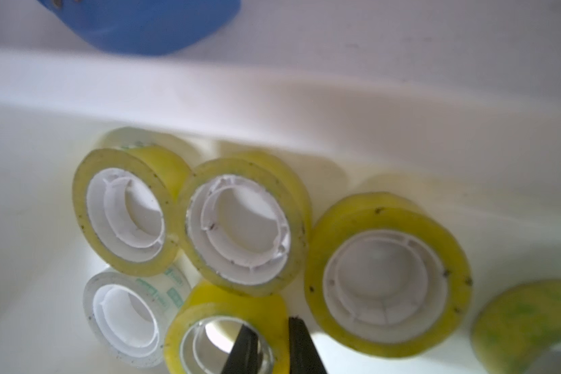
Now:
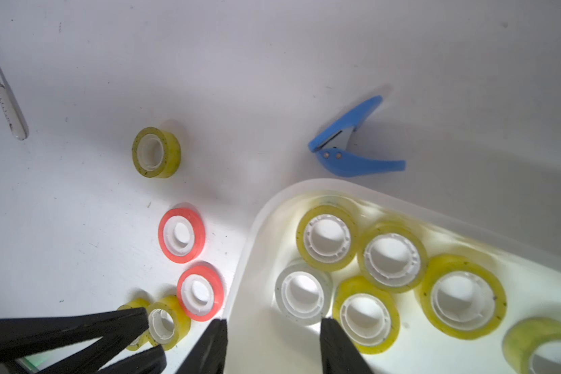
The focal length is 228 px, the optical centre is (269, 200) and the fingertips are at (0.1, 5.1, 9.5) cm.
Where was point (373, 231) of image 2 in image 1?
[188, 180]
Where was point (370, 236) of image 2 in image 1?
[186, 192]
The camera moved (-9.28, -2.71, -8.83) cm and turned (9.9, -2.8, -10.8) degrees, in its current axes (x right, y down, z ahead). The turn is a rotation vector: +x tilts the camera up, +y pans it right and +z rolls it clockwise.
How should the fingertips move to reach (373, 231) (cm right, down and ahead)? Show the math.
In image 1: (188, 180)
Lens distortion: small
With the camera's turn undone = (188, 180) rotated by (-9.9, 2.8, 10.8) degrees = (202, 206)
Parallax in x = 202 - 373 = -171 px
Pixels from centre = 202 - 269 = -67 px
Depth = (focal length * move right - pixels from centre * move ahead) / parallax = (228 * (-9.28) - (-67) * (-8.83)) / (-171) = (-2115.84 - 591.61) / (-171) = -2707.45 / (-171) = 15.8 cm
Right of the camera = (x - centre x) * depth / focal length = (373 - 269) * 15.8 / 228 = 7.2 cm
Down from the camera = (y - centre y) * depth / focal length = (231 - 200) * 15.8 / 228 = 2.1 cm
Offset = (right, down, depth) - fingertips = (7.2, 2.1, 15.8) - (0.1, 5.1, 9.5) = (7.1, -3.0, 6.3) cm
If I closed now, would that point be between the fingertips? no
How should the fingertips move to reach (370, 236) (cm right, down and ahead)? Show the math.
In image 1: (186, 192)
Lens distortion: small
With the camera's turn undone = (186, 192) rotated by (-9.9, 2.8, 10.8) degrees = (197, 217)
Parallax in x = 197 - 370 = -173 px
Pixels from centre = 197 - 269 = -72 px
Depth = (focal length * move right - pixels from centre * move ahead) / parallax = (228 * (-9.28) - (-72) * (-8.83)) / (-173) = (-2115.84 - 635.76) / (-173) = -2751.6 / (-173) = 15.9 cm
Right of the camera ≈ 7.1 cm
Down from the camera ≈ 2.3 cm
Offset = (right, down, depth) - fingertips = (7.1, 2.3, 15.9) - (0.1, 5.1, 9.5) = (7.0, -2.8, 6.4) cm
If I closed now, would that point be between the fingertips? no
